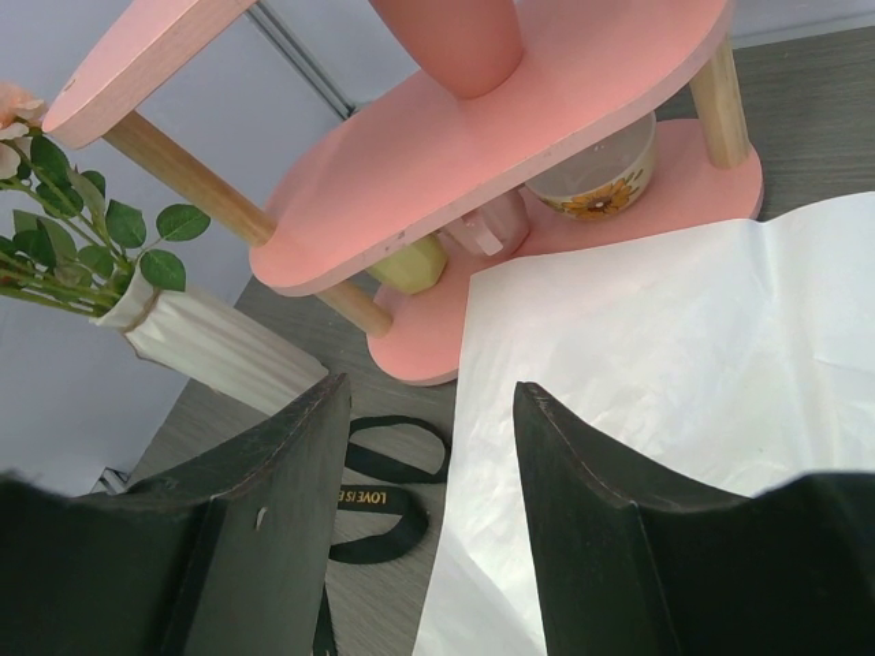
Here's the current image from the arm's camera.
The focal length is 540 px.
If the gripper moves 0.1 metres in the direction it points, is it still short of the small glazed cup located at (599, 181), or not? Yes.
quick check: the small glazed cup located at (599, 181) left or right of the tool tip Easy: right.
